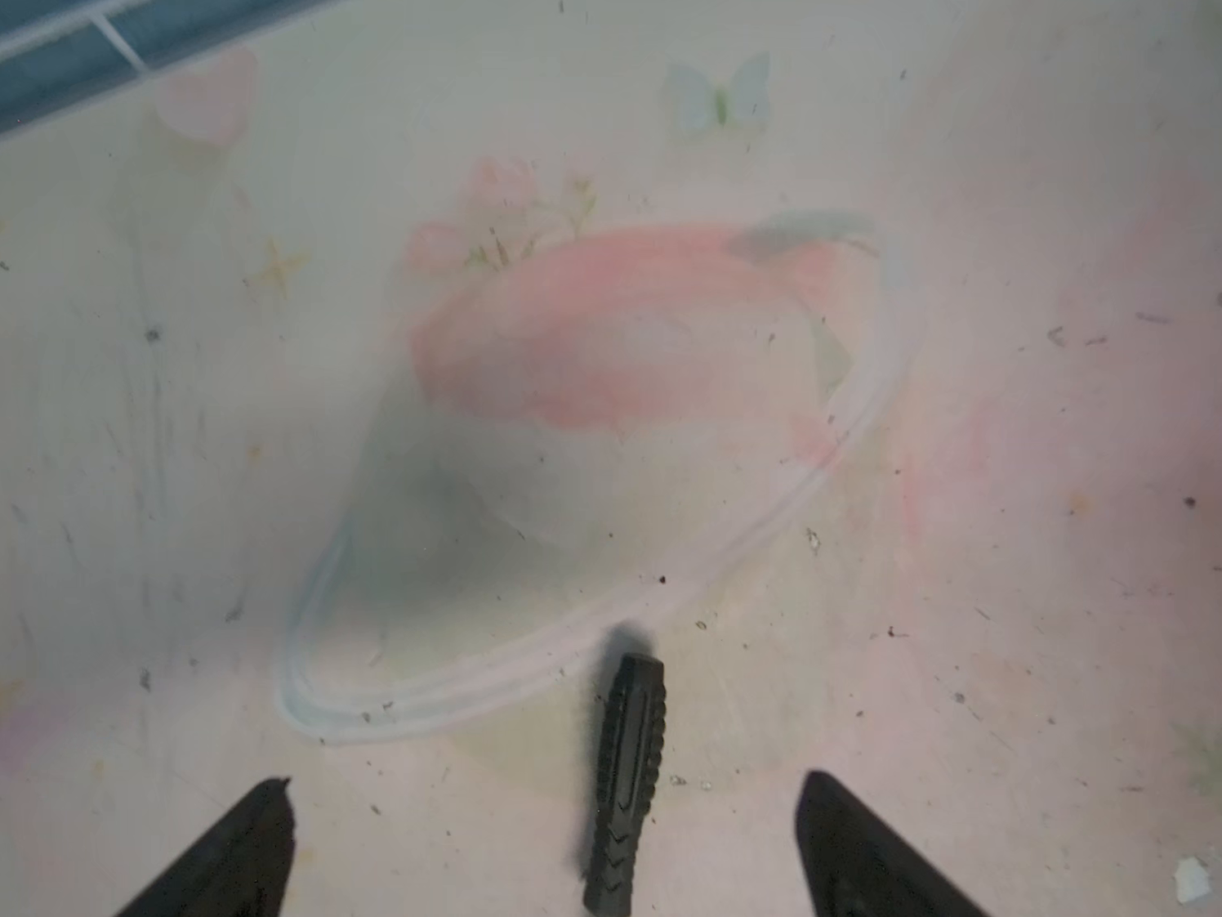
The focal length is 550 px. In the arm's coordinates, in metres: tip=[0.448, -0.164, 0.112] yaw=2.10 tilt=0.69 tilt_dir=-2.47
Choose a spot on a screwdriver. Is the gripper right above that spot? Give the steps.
Screwdriver: at (634, 710)
Going straight down, the gripper lands at: (572, 688)
Offset right in the picture ≈ 0.021 m
Offset up in the picture ≈ -0.004 m
Picture right, in the arm's axes = (cos(yaw), sin(yaw)) = (cos(2.10), sin(2.10)) = (-0.505, 0.863)
Picture up, in the arm's axes = (-sin(yaw), cos(yaw)) = (-0.863, -0.505)
Move = offset right · picture right + offset up · picture up = 0.021 · (-0.505, 0.863) + (-0.004) · (-0.863, -0.505) = (-0.007, 0.020) m
Goal = tip + move = (0.448, -0.164) + (-0.007, 0.020) = (0.441, -0.144) m
Distance to move = √((-0.007)² + 0.020²) = 0.021 m
Lined up (within 0.02 m)? 0.021 ≥ 0.02, so no
